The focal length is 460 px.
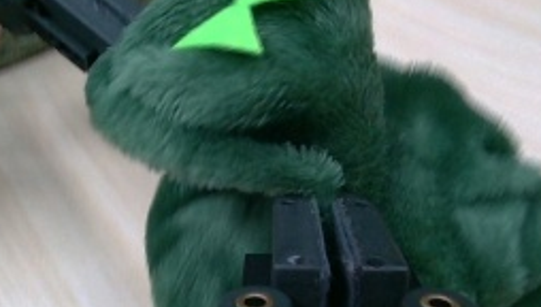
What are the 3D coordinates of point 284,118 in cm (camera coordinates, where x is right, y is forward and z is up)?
(0.3, 10.2, 0.7)

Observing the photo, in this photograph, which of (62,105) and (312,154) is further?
(62,105)

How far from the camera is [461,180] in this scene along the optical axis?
12.1 centimetres

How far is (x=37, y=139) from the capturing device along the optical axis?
0.892 ft

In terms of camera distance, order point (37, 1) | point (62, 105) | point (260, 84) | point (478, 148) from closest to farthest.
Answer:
point (260, 84), point (478, 148), point (37, 1), point (62, 105)

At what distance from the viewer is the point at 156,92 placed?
9.9 cm

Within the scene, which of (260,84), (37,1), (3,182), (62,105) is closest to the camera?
(260,84)

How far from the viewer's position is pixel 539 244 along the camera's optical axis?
0.346ft

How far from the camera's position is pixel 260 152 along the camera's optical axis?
0.332 feet

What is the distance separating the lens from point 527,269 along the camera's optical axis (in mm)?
104

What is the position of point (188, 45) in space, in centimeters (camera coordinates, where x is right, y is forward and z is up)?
(-1.8, 10.2, 2.3)

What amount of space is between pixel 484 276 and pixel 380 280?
4.7 cm

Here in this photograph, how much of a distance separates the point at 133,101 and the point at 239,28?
0.091 ft

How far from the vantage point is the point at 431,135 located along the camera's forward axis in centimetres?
13.0

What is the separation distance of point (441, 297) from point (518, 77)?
232mm

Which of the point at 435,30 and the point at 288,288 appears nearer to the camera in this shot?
the point at 288,288

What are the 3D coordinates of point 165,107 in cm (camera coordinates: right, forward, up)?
(-2.2, 9.9, 0.9)

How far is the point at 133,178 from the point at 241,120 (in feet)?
0.513

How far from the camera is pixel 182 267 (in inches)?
4.41

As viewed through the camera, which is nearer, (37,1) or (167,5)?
(167,5)

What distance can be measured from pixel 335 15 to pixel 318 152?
0.030m

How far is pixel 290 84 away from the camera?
0.327ft
